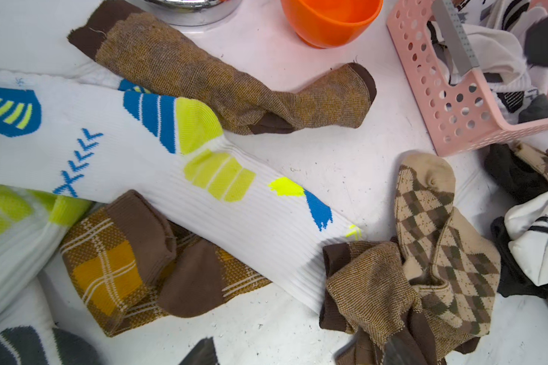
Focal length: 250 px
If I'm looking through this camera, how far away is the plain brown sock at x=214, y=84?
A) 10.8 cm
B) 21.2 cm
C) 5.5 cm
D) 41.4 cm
B)
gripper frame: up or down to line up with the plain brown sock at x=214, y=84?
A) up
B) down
A)
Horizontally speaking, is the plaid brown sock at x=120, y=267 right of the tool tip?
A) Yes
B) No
B)
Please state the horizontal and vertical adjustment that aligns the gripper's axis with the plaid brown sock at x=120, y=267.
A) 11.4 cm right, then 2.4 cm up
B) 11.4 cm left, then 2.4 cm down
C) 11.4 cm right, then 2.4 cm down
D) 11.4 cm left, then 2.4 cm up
B)
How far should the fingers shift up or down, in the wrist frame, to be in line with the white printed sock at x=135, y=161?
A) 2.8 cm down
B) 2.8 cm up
B)
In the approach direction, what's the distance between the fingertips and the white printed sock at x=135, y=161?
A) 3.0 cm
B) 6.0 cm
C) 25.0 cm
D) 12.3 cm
D)
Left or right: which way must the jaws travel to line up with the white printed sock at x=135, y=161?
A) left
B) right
A)
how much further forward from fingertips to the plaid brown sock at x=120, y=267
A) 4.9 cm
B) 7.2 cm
B)
